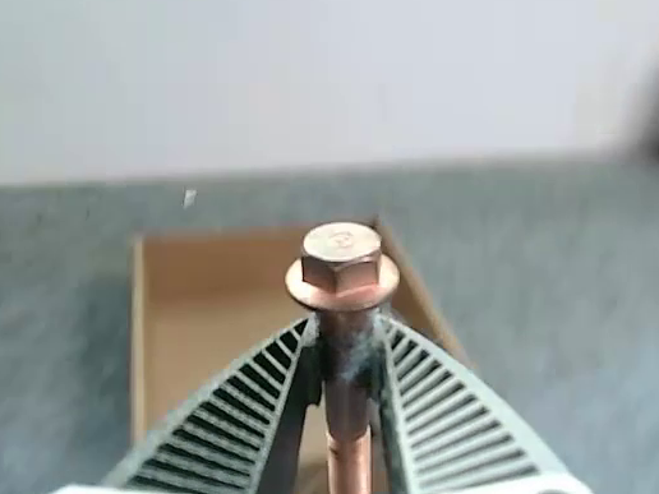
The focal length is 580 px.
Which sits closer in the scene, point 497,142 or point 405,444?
point 405,444

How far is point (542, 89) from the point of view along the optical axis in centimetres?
53.7

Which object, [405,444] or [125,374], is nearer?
[405,444]

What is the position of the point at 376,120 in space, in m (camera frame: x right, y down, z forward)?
(0.041, -0.112, 0.508)

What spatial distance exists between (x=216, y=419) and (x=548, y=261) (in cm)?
42.5

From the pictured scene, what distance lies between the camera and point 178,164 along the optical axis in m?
0.480

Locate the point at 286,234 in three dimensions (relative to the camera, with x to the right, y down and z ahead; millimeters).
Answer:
(-26, -8, 356)

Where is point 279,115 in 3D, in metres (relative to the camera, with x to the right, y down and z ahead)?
(-0.042, -0.109, 0.479)

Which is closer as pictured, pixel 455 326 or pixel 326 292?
pixel 326 292

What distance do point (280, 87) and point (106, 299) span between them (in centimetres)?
21.2

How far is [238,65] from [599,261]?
0.337 metres

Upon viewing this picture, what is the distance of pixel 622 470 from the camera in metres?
0.313

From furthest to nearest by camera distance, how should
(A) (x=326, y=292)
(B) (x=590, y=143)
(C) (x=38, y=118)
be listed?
(B) (x=590, y=143) → (C) (x=38, y=118) → (A) (x=326, y=292)

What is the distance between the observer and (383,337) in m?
0.115

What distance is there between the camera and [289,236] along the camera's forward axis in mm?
358

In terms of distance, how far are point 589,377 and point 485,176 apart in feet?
0.874

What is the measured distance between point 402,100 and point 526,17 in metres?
0.125

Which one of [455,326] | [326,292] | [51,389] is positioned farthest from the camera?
[455,326]

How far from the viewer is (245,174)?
1.651 feet

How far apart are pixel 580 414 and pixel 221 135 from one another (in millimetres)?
335

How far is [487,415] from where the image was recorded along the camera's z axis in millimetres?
90

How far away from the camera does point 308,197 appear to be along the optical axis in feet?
1.666

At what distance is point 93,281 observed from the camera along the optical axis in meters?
0.384
